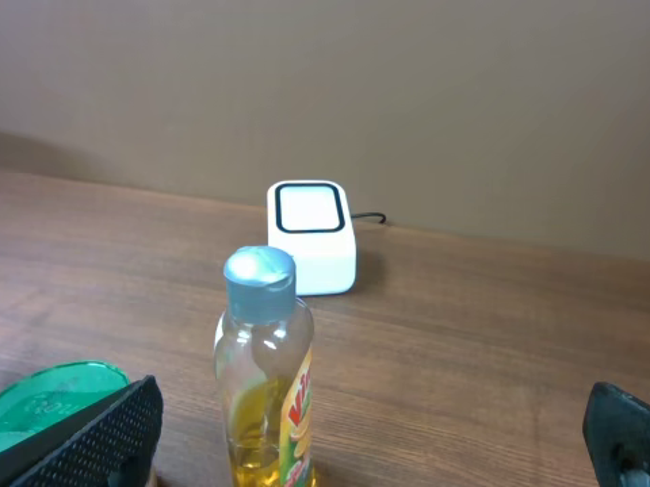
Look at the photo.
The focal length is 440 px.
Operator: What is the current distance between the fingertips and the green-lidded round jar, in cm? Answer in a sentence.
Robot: The green-lidded round jar lies roughly 20.7 cm from the fingertips.
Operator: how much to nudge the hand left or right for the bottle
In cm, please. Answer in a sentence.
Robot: The lateral move that lines the hand up with the bottle is 4.9 cm left.
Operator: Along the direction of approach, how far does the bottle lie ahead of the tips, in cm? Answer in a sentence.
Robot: Ignoring sideways offset, the bottle is ahead of the fingertips along the gripper's pointing direction by 8.8 cm.
